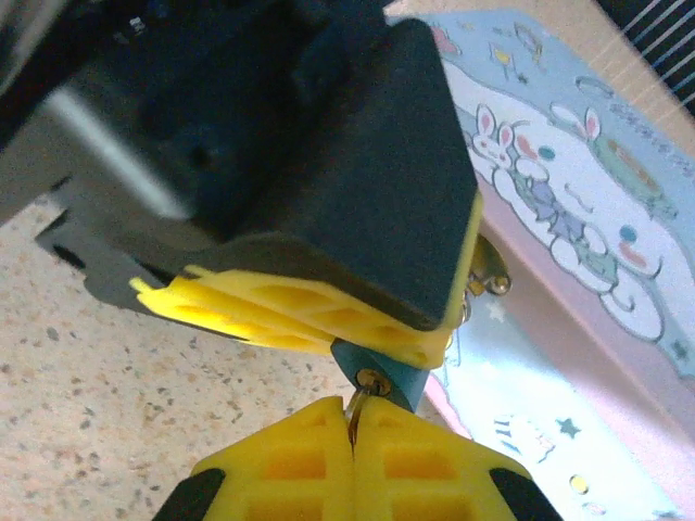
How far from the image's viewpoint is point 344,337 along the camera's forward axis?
0.266 feet

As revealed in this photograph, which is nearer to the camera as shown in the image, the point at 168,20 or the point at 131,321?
the point at 168,20

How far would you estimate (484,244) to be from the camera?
0.114 m

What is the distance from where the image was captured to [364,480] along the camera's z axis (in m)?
0.061

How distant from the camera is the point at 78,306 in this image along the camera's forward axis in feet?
0.441

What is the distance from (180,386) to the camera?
5.37 inches

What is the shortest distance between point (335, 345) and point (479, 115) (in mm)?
91

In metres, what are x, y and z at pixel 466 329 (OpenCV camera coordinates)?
(0.036, 0.020, 0.132)

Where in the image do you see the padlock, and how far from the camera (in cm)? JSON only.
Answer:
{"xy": [387, 373], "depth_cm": 9.0}

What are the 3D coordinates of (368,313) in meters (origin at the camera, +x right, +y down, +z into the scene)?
(0.003, 0.007, 0.065)

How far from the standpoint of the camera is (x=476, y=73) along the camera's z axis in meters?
0.148

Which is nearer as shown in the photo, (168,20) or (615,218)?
(168,20)

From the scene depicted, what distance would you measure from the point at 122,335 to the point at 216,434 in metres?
0.044

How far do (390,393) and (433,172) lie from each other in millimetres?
49

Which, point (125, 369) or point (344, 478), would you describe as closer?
point (344, 478)

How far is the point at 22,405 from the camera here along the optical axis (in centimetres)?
11.8

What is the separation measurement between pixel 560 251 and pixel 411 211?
0.234ft

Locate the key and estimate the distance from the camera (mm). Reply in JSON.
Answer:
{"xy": [357, 405], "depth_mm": 87}

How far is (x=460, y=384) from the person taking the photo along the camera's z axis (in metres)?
0.145
